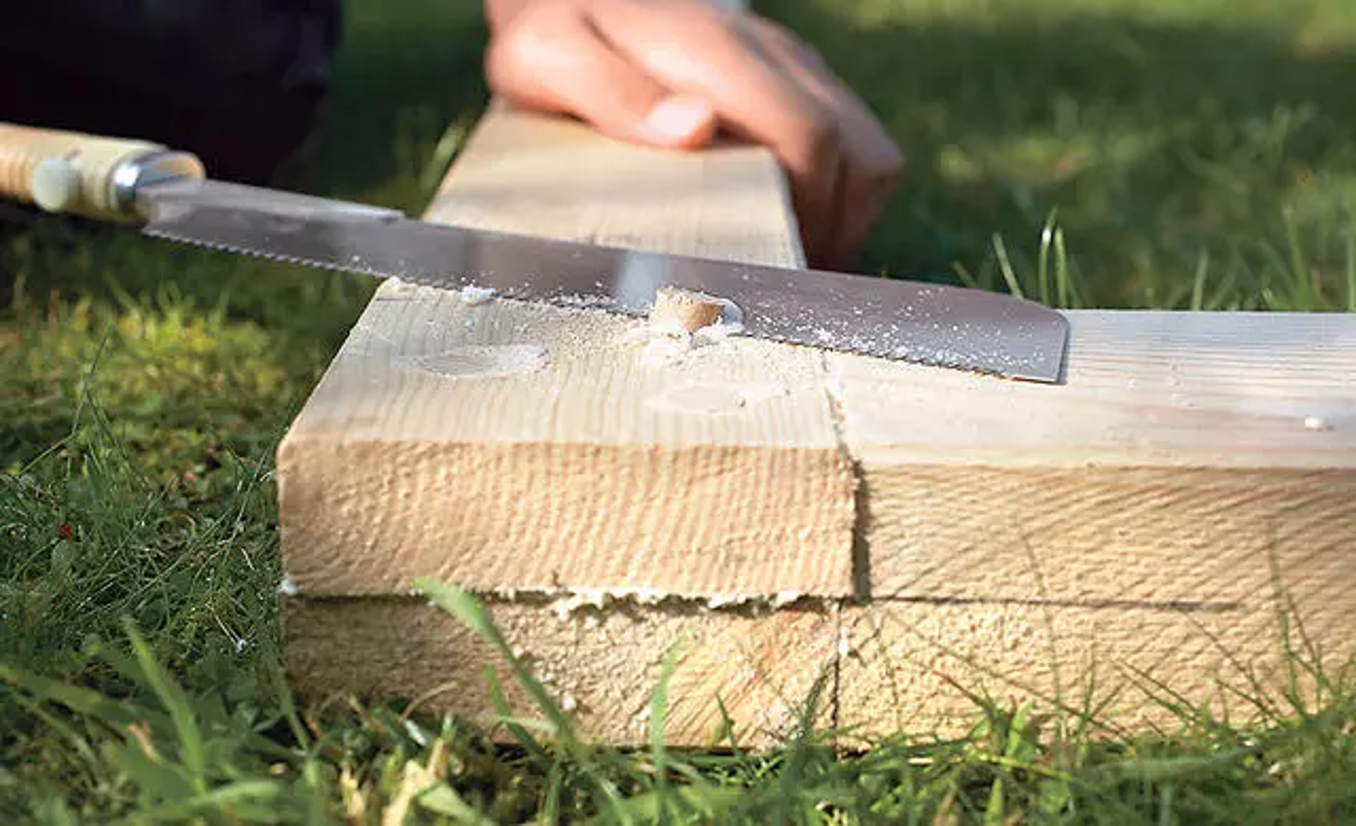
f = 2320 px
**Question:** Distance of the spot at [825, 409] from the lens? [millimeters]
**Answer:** about 371 millimetres

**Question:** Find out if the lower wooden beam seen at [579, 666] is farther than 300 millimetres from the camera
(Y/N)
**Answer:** Y

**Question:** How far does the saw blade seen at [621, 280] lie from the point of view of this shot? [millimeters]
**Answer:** about 422 millimetres

